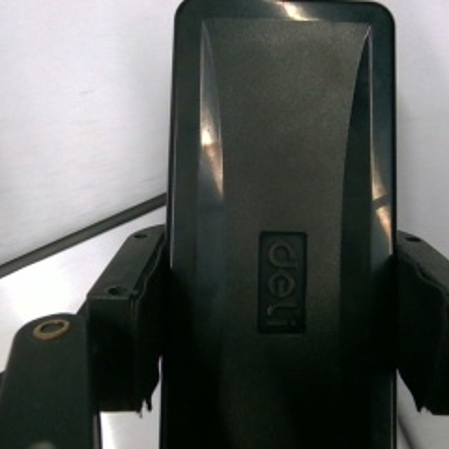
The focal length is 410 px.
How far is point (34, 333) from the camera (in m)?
0.06
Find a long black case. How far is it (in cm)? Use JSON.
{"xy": [281, 219], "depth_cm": 7.7}
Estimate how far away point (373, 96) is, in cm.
7.8
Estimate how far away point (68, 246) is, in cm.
11.1
